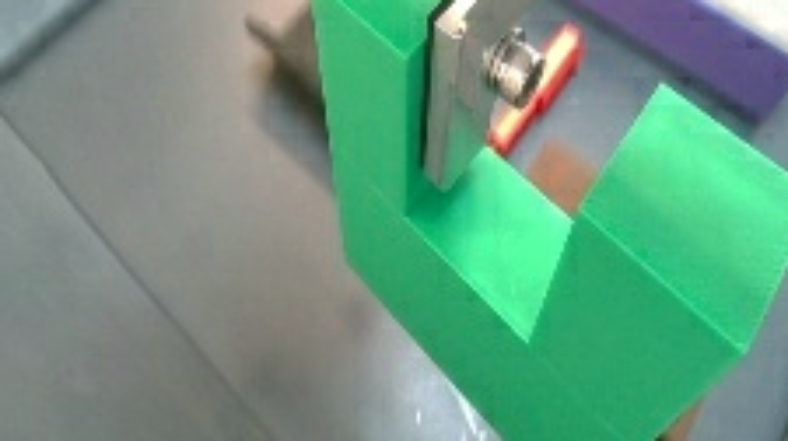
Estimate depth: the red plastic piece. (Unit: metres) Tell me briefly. Close to 0.404m.
